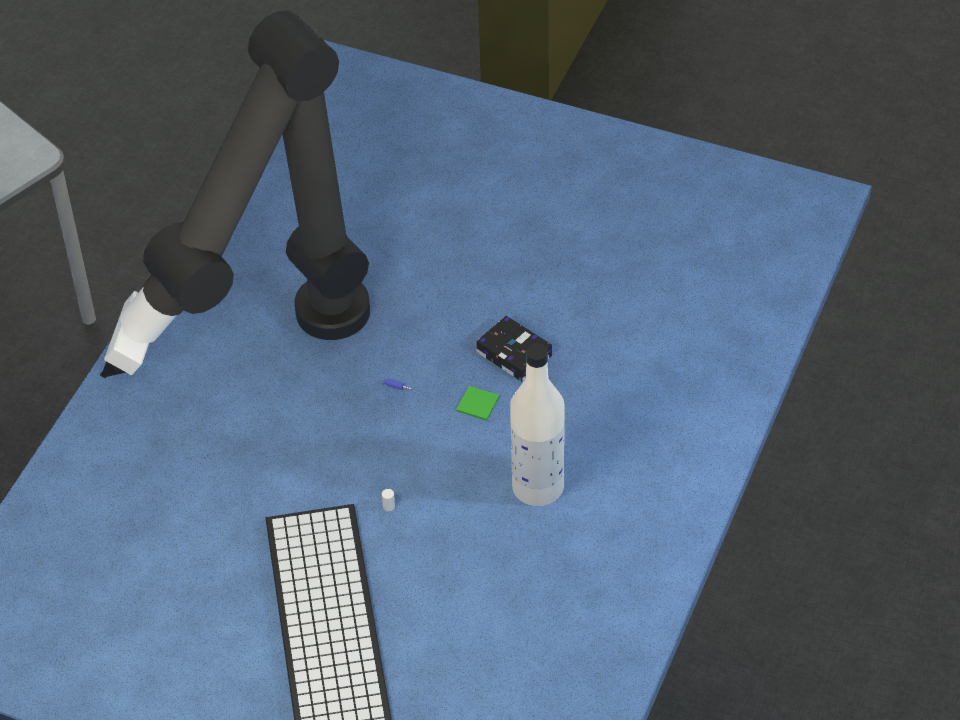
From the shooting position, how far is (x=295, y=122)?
3.358 m

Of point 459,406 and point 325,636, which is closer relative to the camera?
point 325,636

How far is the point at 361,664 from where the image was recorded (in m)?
3.290

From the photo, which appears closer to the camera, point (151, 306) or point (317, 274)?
point (151, 306)

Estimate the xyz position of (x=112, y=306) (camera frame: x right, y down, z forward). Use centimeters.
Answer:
(-75.6, -11.0, 491.7)

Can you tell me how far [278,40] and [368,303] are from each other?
565 millimetres

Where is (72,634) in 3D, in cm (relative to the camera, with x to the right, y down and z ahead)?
(-57.1, 38.5, 335.0)

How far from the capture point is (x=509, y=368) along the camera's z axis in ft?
11.909

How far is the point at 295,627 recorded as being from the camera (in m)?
3.329

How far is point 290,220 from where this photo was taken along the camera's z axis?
12.670 ft

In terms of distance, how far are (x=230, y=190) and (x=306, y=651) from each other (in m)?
0.644

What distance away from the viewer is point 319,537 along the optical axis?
3.428m

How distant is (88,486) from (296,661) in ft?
1.500

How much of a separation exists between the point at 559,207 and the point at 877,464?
1.073 metres

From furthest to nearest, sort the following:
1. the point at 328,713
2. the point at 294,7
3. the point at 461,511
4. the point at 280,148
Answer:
the point at 294,7
the point at 280,148
the point at 461,511
the point at 328,713

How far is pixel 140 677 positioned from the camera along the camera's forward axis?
3301mm

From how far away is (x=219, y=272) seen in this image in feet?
10.774
